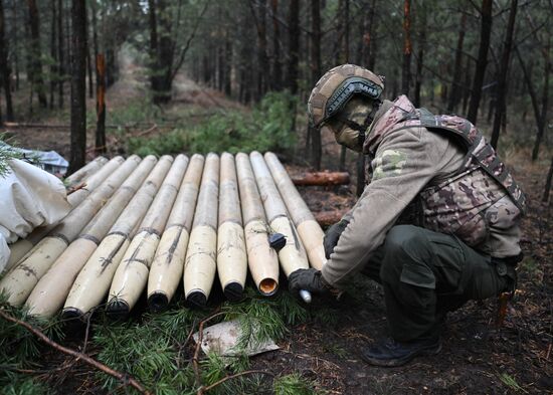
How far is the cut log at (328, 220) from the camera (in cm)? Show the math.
Opposite edges: (313, 215), (346, 212)
True span ≈ 36.0 cm
Apparent span = sqrt((346 - 313)^2 + (215 - 212)^2) = 33 px
Focal length ≈ 450 px
Depth = focal length * true span / apparent span = 450 * 36.0 / 33 = 490.9 cm
